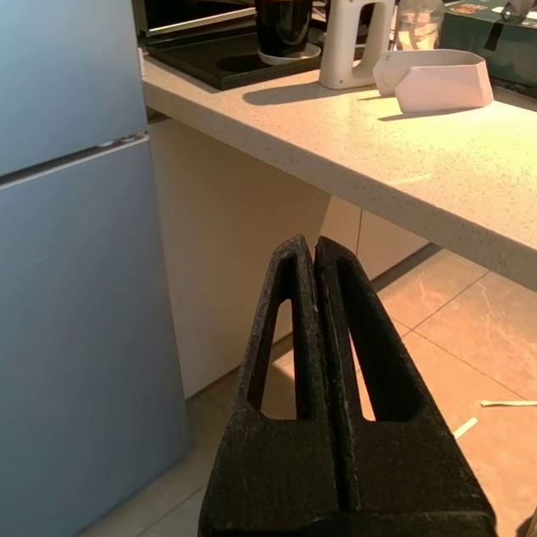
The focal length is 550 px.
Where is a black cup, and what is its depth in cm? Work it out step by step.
Position in the image: (284, 2)
Edges: (256, 22), (309, 22)
Size in the image = 309 - 256 = 53 px
Actual size ~ 8.3 cm
Depth = focal length * actual size / size in the image = 550 * 8.3 / 53 = 86.1 cm
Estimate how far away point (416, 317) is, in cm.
165.7
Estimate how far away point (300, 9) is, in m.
0.834
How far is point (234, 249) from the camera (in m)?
1.193
